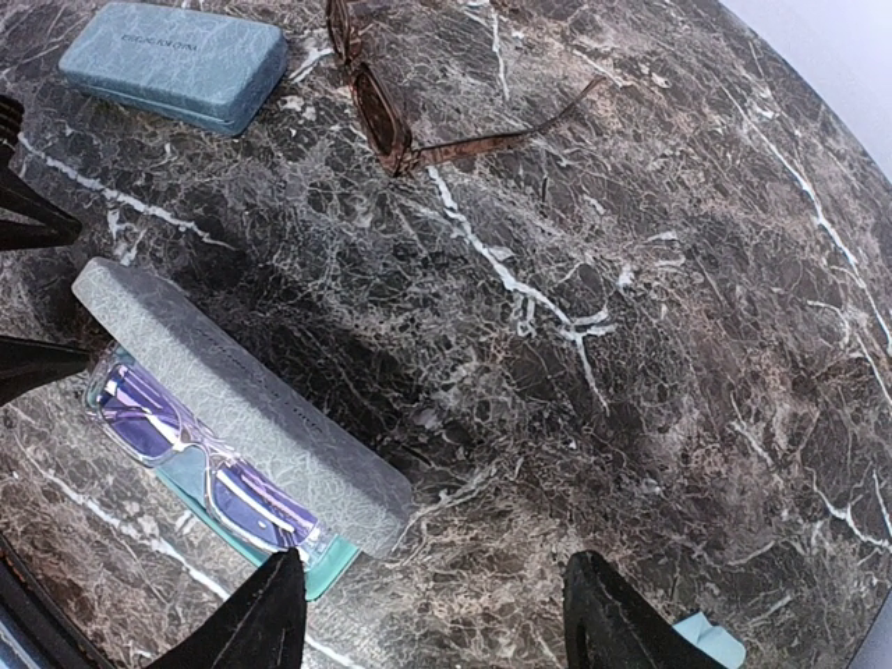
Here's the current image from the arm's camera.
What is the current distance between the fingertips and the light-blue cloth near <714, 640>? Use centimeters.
~26.3 centimeters
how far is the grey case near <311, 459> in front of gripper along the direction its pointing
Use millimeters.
~54 millimeters
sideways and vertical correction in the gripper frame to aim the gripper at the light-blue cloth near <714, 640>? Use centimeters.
right: 17.8 centimeters, down: 18.4 centimeters
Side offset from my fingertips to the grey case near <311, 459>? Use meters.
left: 0.040 meters
